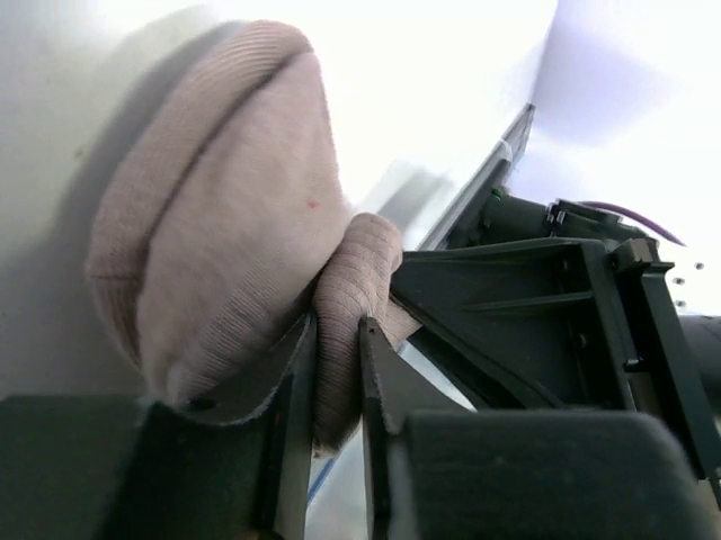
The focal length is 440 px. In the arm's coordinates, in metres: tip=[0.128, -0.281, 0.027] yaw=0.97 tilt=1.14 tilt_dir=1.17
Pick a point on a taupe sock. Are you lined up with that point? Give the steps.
Taupe sock: pixel (223, 214)
Where the gripper would land if lowered vertically: (288, 305)
Gap right in the picture ≈ -0.031 m
Gap up in the picture ≈ 0.060 m
Picture right, in the arm's axes = (cos(yaw), sin(yaw)) = (cos(0.97), sin(0.97)) = (0.565, 0.825)
Picture up, in the arm's axes = (-sin(yaw), cos(yaw)) = (-0.825, 0.565)
Move = gap right × picture right + gap up × picture up = -0.031 × (0.565, 0.825) + 0.060 × (-0.825, 0.565) = (-0.067, 0.008) m
Goal = tip + move = (0.128, -0.281) + (-0.067, 0.008) = (0.061, -0.273) m
Distance to move = √((-0.067)² + 0.008²) = 0.067 m
Lined up (within 0.02 m)? 0.067 ≥ 0.02, so no
